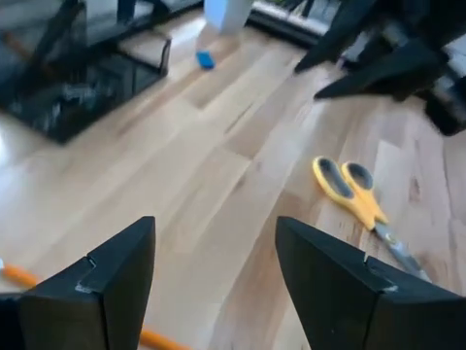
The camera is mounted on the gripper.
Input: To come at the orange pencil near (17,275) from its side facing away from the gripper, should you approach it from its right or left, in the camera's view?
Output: left
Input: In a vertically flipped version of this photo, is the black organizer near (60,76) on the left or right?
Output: left
